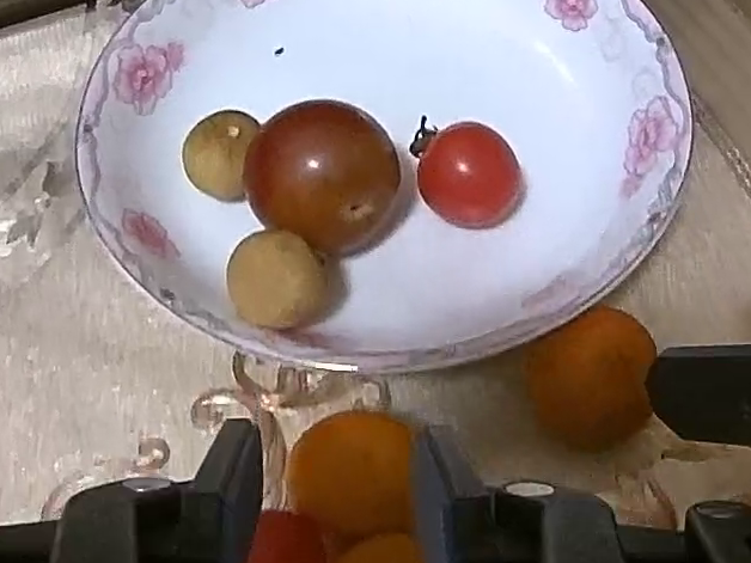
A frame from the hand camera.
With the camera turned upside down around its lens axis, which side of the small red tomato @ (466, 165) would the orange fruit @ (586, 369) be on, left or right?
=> left
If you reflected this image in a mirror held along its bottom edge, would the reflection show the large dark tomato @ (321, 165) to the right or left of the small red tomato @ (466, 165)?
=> left
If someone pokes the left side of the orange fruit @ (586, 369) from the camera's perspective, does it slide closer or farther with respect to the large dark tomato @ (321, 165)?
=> farther
